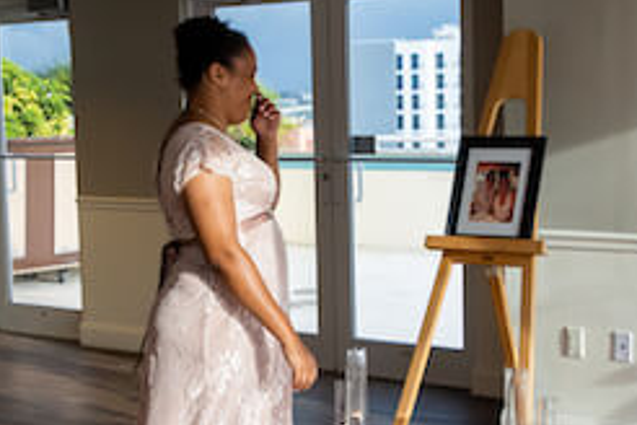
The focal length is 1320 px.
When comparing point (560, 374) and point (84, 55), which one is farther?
point (84, 55)

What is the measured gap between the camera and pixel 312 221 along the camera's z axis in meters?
7.30

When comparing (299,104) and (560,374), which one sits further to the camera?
(299,104)

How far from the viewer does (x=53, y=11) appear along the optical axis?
27.1ft

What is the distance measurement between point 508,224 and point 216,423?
6.49 ft

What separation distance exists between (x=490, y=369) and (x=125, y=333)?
99.6 inches

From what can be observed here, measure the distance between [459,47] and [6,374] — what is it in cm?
310

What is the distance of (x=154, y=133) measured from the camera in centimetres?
781

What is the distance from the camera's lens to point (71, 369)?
7511 millimetres

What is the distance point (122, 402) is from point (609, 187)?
2.69m

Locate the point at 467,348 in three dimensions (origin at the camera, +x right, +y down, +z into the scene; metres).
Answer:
(0.76, 0.70, 6.75)

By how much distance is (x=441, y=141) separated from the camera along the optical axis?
22.3 ft

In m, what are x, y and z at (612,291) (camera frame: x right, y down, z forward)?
(1.21, 0.33, 5.45)

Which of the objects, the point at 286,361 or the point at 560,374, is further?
the point at 560,374

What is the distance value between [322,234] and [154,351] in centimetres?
393

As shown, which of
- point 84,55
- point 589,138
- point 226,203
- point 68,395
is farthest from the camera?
point 84,55

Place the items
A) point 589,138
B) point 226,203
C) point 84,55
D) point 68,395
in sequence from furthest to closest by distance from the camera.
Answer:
1. point 84,55
2. point 68,395
3. point 589,138
4. point 226,203

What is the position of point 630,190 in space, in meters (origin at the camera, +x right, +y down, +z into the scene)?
(1.26, -0.09, 5.37)

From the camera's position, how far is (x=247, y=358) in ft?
10.9

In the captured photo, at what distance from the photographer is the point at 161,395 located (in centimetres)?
331

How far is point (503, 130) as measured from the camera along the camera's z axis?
588cm

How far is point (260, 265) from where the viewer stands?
3.38 metres

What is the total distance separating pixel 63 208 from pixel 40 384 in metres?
1.87
